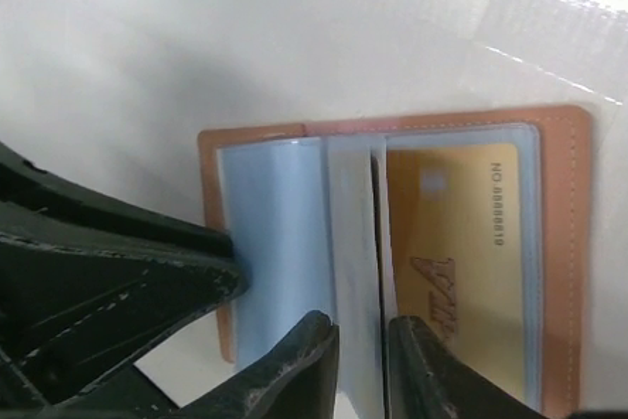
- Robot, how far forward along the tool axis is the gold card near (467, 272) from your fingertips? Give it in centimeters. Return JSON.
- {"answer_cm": 2.7}
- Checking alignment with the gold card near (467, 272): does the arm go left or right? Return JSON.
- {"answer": "right"}
